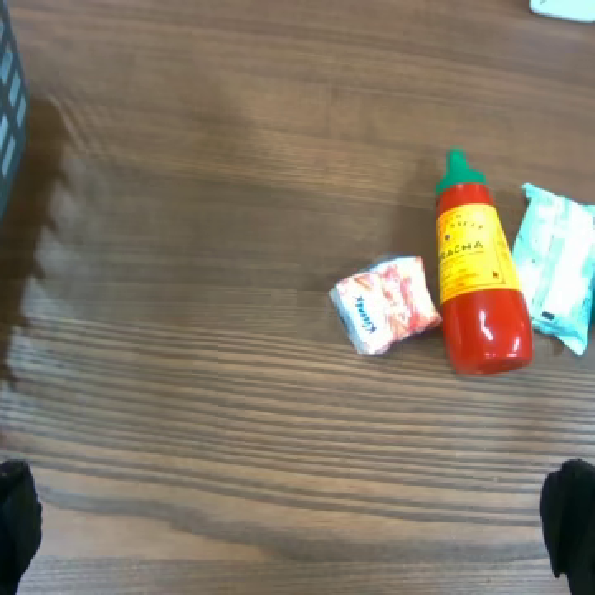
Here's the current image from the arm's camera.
Jaw opening for the bottle at (483, 303)? In centimeters, please. Roughly is fine. Just the number. Answer: 5
